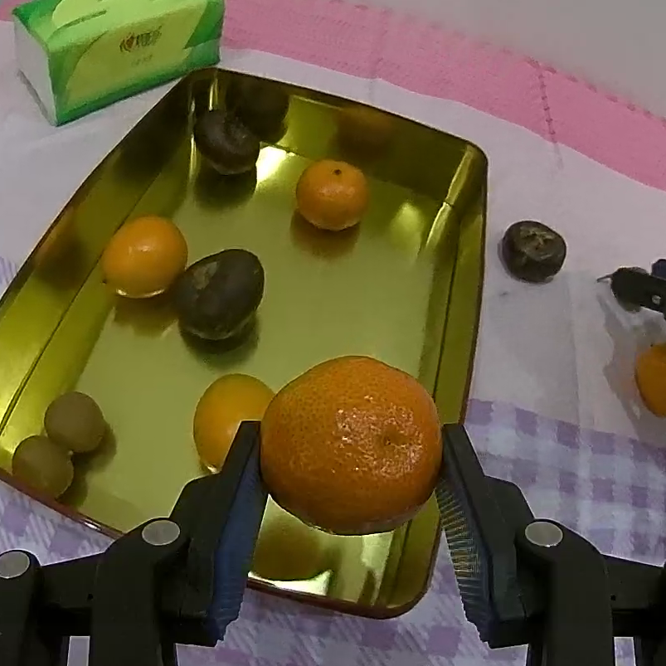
What's the range from the camera to the orange at pixel (349, 435)?
=> The depth is 0.10 meters.
distance from camera to the green tissue pack at pixel (100, 42)?
=> 0.26 meters from the camera.
Would a ruler show the orange at pixel (349, 435) as wider than 0.02 meters?
=> yep
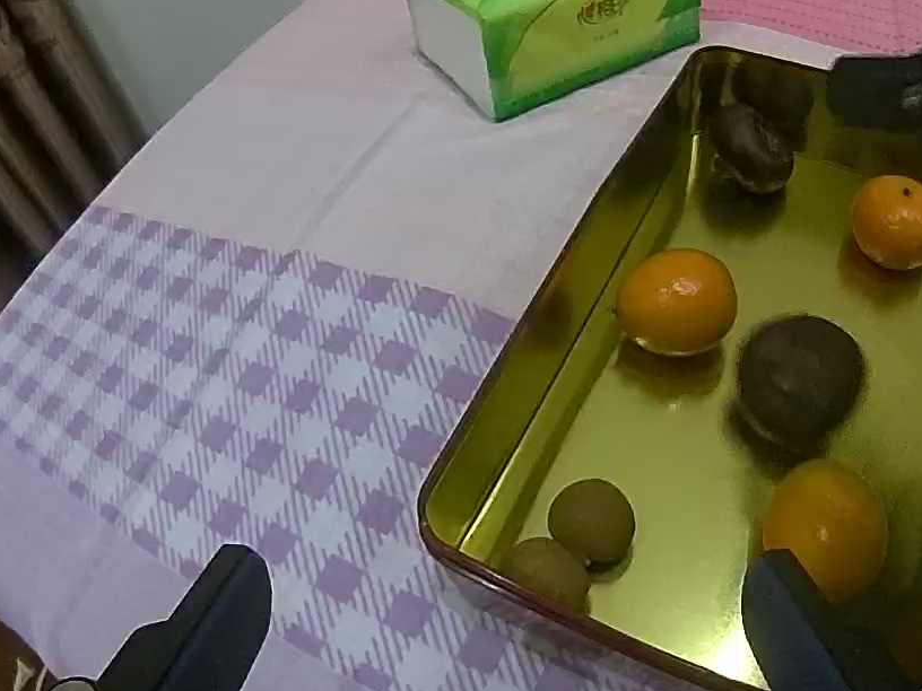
What's the range from the camera to the brown round fruit at pixel (591, 515)?
=> The depth is 0.19 meters.
distance from camera to the orange at pixel (824, 515)?
=> 0.17 meters from the camera.
Would a ruler show the brown round fruit at pixel (591, 515) as wider than 0.06 meters?
=> nope
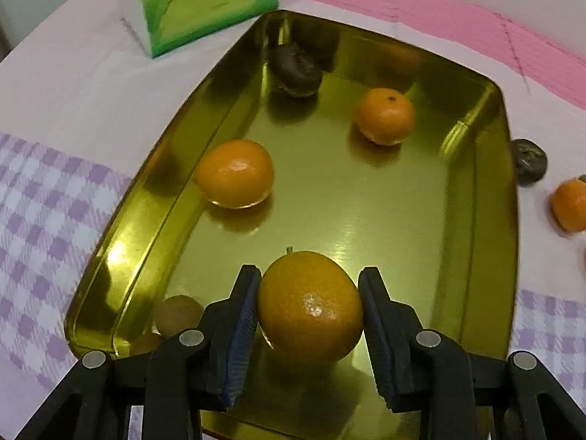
What's the range from the camera to the gold tray at pixel (428, 209)?
=> The depth is 0.20 meters.
distance from camera to the orange at pixel (233, 175)?
=> 0.16 meters from the camera.
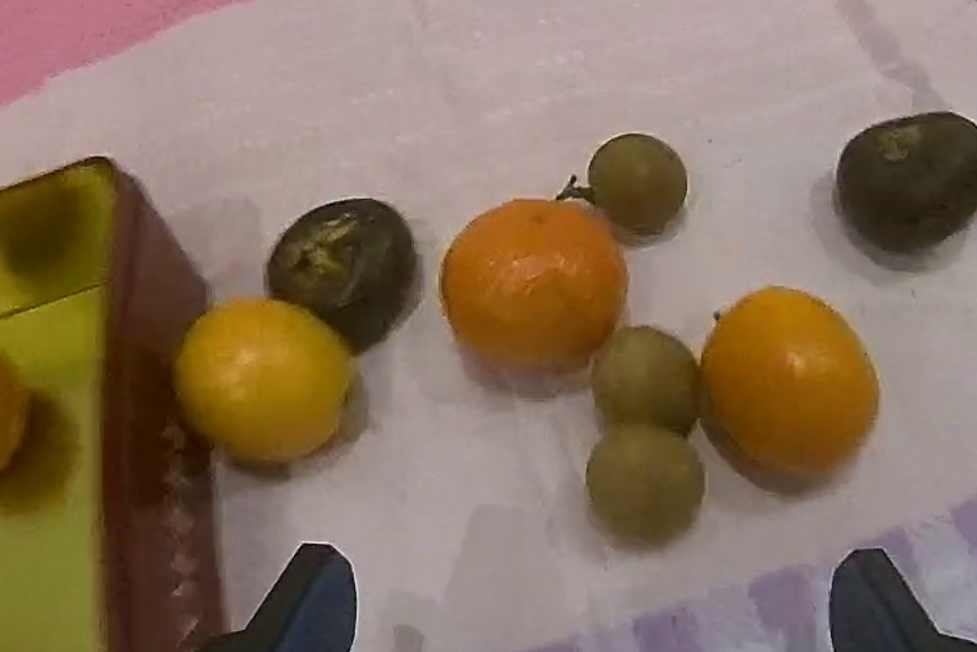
What's the range from the camera to the orange at pixel (785, 370)?
=> The depth is 0.15 meters.
distance from camera to the brown round fruit at pixel (640, 471)?
=> 0.16 meters from the camera.
